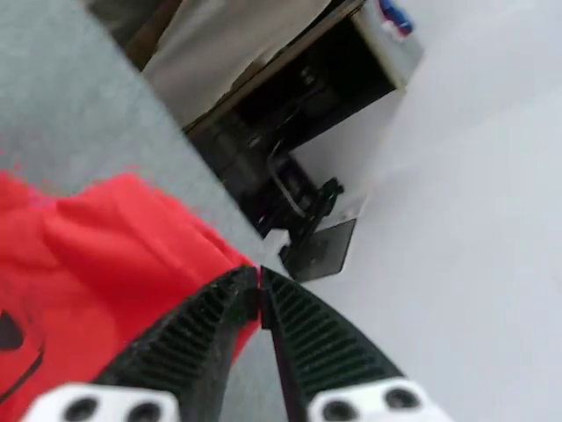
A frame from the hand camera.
The photo places the surface at (471, 400) at a depth of 541 mm.
From the lens, the surface at (103, 153) is about 374 mm away.
The camera is separated from the surface at (434, 159) by 1036 mm.
